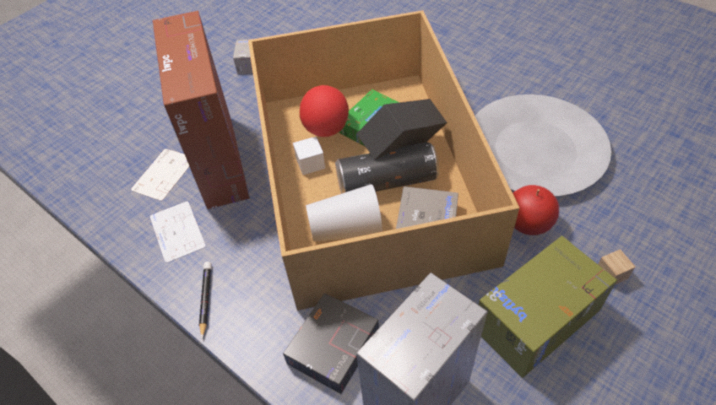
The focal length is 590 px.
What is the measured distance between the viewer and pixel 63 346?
1602mm

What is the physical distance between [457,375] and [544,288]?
5.66 inches

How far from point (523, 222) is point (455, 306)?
0.244 meters

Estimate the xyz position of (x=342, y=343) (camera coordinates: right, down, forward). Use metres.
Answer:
(-0.017, 0.155, 0.648)

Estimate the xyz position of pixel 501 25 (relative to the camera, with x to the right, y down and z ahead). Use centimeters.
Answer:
(25.2, -31.0, 103.5)

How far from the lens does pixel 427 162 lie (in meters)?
0.780

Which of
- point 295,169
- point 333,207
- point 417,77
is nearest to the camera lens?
point 333,207

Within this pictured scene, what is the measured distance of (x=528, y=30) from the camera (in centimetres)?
102.2

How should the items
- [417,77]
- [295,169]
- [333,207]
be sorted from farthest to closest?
1. [417,77]
2. [295,169]
3. [333,207]

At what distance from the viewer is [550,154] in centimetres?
83.7

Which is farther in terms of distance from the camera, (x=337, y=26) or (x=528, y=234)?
(x=337, y=26)

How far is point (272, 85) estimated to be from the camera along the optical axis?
2.999ft

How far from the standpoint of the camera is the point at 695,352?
25.68 inches

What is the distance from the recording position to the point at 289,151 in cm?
86.9

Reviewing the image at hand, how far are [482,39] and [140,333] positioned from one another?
1.192 meters

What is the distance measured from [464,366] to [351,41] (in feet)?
1.698

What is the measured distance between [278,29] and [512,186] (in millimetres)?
529

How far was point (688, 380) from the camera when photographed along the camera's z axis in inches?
24.95

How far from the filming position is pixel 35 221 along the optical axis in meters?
1.878

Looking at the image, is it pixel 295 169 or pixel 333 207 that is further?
pixel 295 169

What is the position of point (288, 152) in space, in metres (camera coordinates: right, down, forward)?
(-0.102, -0.074, 0.868)

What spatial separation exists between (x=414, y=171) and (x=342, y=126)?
0.415ft
